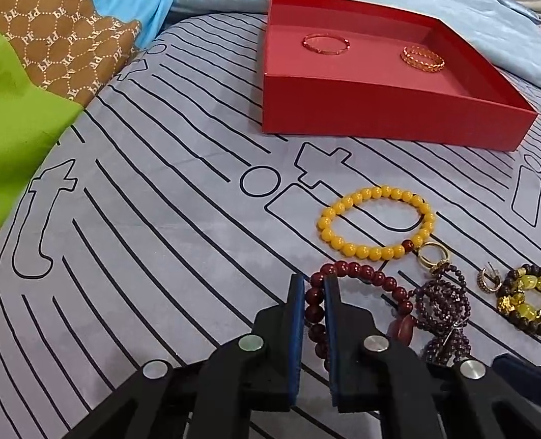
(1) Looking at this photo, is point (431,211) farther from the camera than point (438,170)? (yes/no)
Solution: No
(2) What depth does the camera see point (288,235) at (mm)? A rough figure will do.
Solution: Approximately 176 mm
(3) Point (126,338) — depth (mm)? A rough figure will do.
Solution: Approximately 138 mm
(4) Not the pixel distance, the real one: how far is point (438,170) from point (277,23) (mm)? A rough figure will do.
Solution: Approximately 289 mm
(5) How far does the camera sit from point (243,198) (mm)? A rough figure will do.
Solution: Approximately 190 mm
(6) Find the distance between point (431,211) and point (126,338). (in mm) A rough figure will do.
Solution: Approximately 193 mm
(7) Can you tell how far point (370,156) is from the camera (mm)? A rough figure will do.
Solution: Approximately 215 mm
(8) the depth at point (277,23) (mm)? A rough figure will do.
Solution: Approximately 353 mm
